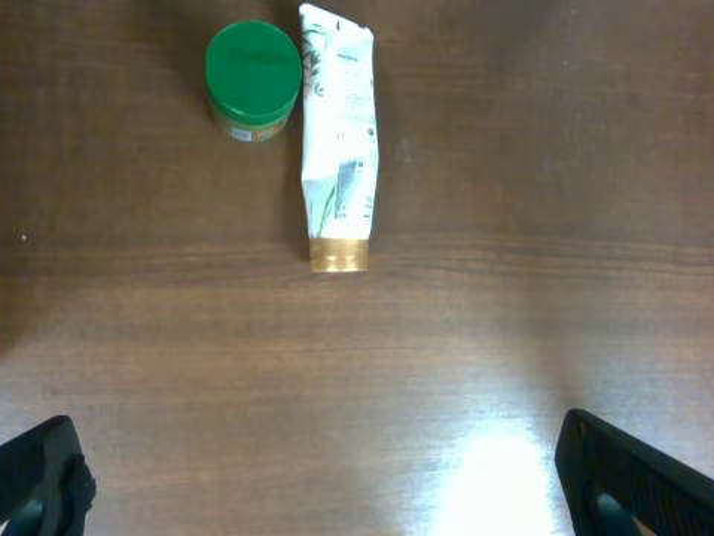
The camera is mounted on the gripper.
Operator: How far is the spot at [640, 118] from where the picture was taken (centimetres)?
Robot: 49.4 cm.
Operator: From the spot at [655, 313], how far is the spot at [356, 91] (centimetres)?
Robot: My estimate is 37.3 cm.
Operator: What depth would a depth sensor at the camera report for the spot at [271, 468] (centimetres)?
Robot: It's about 42.0 cm away.
